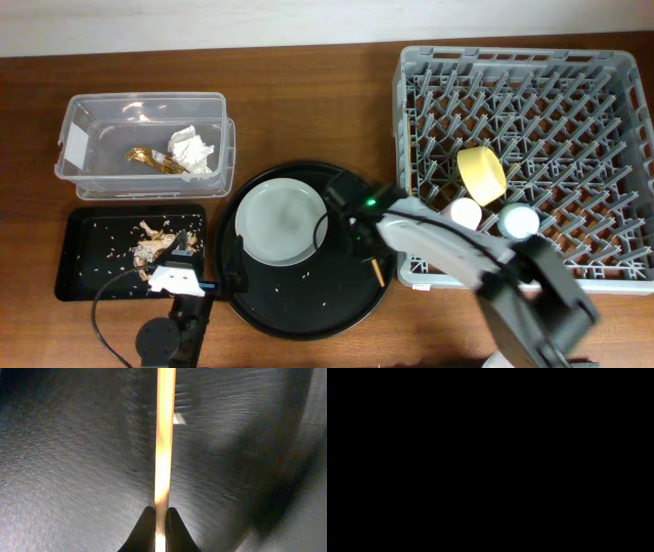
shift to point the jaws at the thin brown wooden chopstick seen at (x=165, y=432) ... right 0.3 cm / up 4.2 cm
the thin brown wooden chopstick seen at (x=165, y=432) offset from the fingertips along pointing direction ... 0.9 cm
